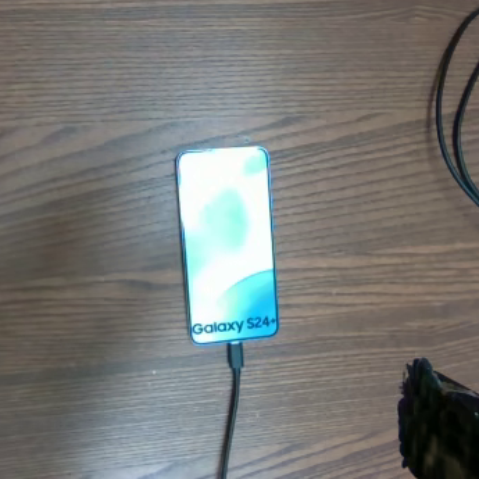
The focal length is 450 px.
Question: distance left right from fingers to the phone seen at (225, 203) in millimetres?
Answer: Measured sideways from the fingers, the position of the phone is 26 millimetres to the right.

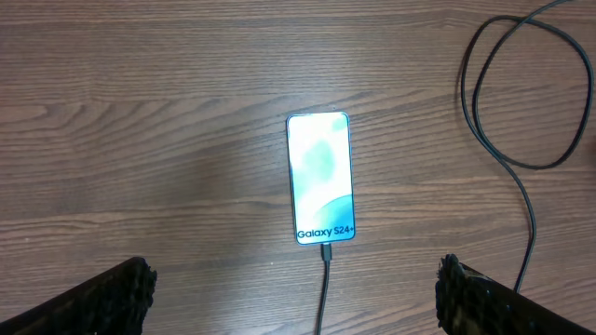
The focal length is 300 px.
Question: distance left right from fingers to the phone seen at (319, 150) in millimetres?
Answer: Measured sideways from the fingers, the position of the phone is 26 millimetres to the right.

